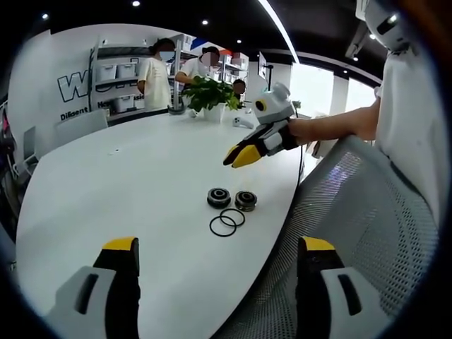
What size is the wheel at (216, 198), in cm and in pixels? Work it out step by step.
Actual size ≈ 4.2 cm
Edges: (207, 198), (230, 198)
Size in pixels = 230 - 207 = 23 px
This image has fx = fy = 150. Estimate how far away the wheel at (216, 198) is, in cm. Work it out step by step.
Distance = focal length · actual size / size in pixels = 150 · 4.2 / 23 = 27.4 cm
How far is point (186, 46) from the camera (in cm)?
203.9
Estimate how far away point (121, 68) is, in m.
1.346
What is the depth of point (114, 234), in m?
0.182
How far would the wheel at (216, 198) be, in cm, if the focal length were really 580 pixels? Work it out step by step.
Distance = focal length · actual size / size in pixels = 580 · 4.2 / 23 = 105.9 cm
